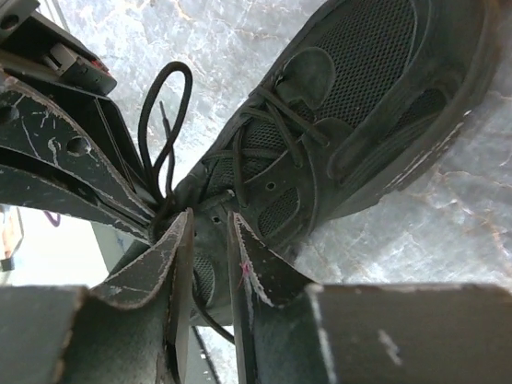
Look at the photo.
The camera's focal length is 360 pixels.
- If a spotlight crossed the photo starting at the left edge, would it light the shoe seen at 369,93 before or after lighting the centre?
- after
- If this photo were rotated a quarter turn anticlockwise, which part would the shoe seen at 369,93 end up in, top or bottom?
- top
